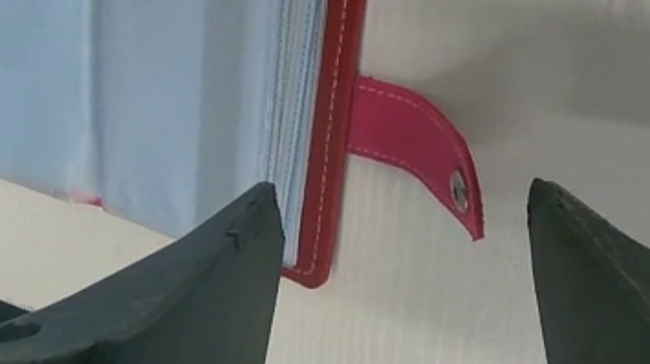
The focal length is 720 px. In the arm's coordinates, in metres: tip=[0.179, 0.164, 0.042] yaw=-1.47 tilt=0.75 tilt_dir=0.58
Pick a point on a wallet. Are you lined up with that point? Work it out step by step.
Wallet: pixel (147, 39)
Where the gripper would land if it went straight down: (456, 158)
Gap right in the image ~ -0.089 m
Gap up in the image ~ 0.027 m
Image right, in the arm's axes = (cos(yaw), sin(yaw)) = (cos(-1.47), sin(-1.47)) = (0.101, -0.995)
Image up, in the arm's axes = (-sin(yaw), cos(yaw)) = (0.995, 0.101)
Move = gap right * image right + gap up * image up = -0.089 * (0.101, -0.995) + 0.027 * (0.995, 0.101) = (0.018, 0.091) m
New position = tip + move = (0.179, 0.164) + (0.018, 0.091) = (0.197, 0.255) m
Length of the move = sqrt(0.018**2 + 0.091**2) = 0.093 m
Lined up (within 0.02 m)? 0.093 >= 0.02, so no
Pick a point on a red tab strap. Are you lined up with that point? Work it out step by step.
Red tab strap: pixel (400, 130)
Where the gripper would land if it went straight down: (456, 158)
Gap right in the image ~ -0.016 m
Gap up in the image ~ 0.006 m
Image right, in the arm's axes = (cos(yaw), sin(yaw)) = (cos(-1.47), sin(-1.47)) = (0.101, -0.995)
Image up, in the arm's axes = (-sin(yaw), cos(yaw)) = (0.995, 0.101)
Move = gap right * image right + gap up * image up = -0.016 * (0.101, -0.995) + 0.006 * (0.995, 0.101) = (0.004, 0.017) m
New position = tip + move = (0.179, 0.164) + (0.004, 0.017) = (0.183, 0.181) m
Length of the move = sqrt(0.004**2 + 0.017**2) = 0.017 m
Lined up (within 0.02 m)? 0.017 < 0.02, so yes
